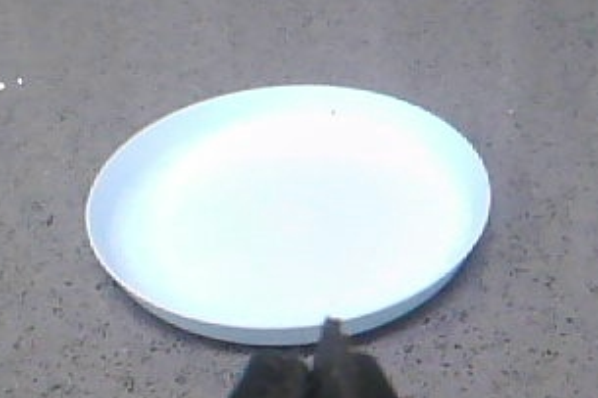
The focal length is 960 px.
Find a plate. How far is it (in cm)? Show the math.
Location: (267, 212)
Endpoints: (87, 215), (487, 215)
Size in pixels = 487 - 87 = 400 px
Physical size ≈ 18.0 cm
Depth = focal length · physical size / size in pixels = 960 · 18.0 / 400 = 43.2 cm
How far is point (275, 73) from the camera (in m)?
0.57
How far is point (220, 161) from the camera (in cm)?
49.6
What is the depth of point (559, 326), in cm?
39.2
